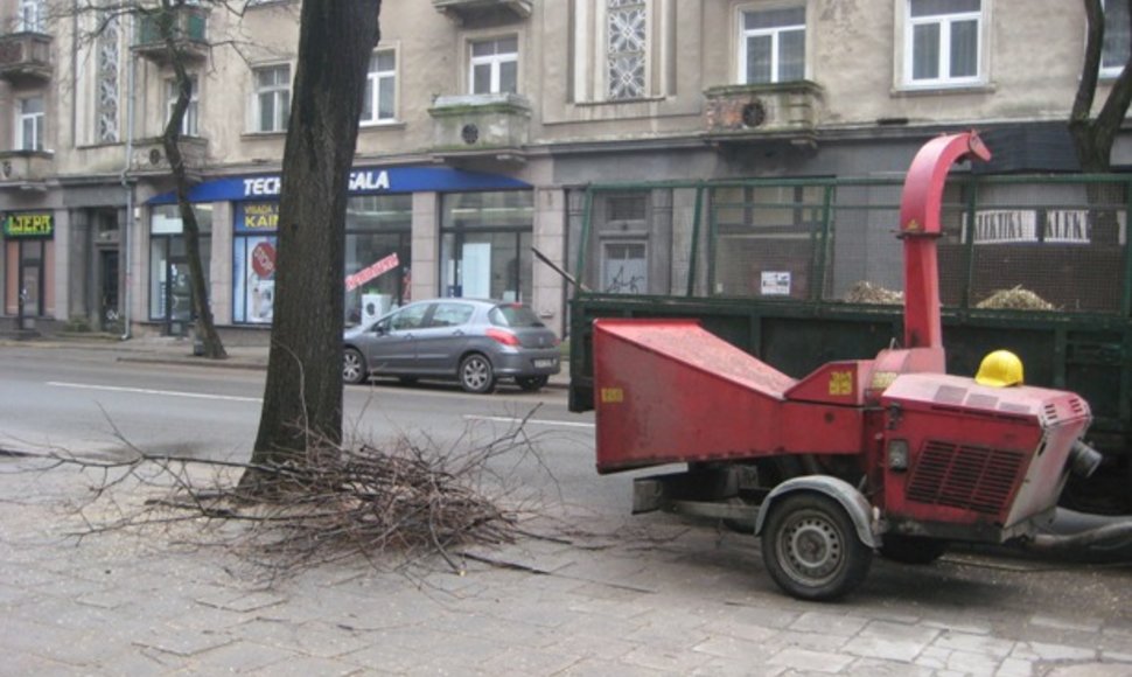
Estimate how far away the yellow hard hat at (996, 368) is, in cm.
589.8
